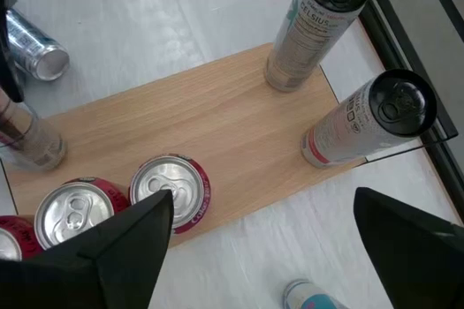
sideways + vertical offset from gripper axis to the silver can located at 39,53 left: 9.7 inches; up: 2.2 inches
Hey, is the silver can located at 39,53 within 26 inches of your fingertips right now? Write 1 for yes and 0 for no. 1
